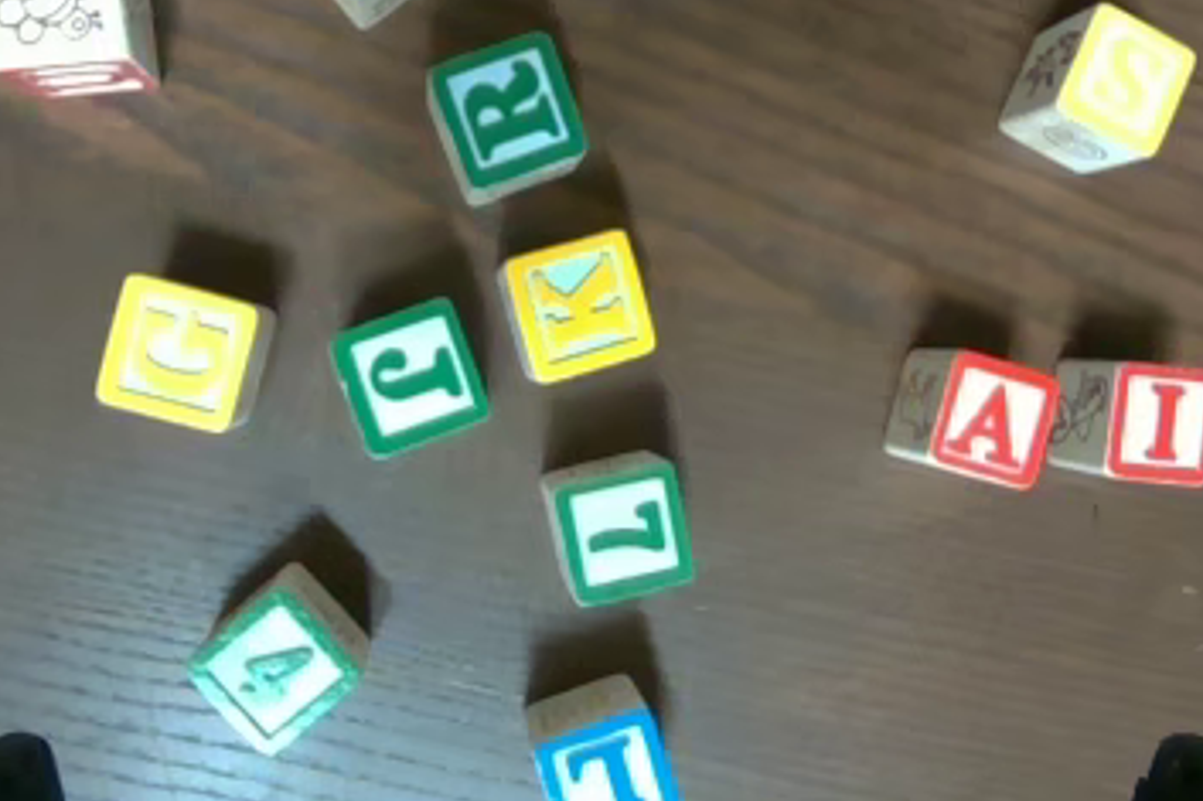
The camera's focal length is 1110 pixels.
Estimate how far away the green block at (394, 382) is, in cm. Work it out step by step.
Real span ≈ 2.9 cm
Endpoints: (350, 399), (471, 355)
Span in pixels = √((471 - 350)² + (399 - 355)²) = 129 px
Depth = focal length · real span / span in pixels = 1110 · 2.9 / 129 = 25.0 cm
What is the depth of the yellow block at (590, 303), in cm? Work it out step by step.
Real span ≈ 3.1 cm
Endpoints: (515, 325), (643, 289)
Span in pixels = √((643 - 515)² + (325 - 289)²) = 133 px
Depth = focal length · real span / span in pixels = 1110 · 3.1 / 133 = 25.9 cm
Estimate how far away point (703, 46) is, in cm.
29.0
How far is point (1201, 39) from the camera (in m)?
0.309
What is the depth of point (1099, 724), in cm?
31.6
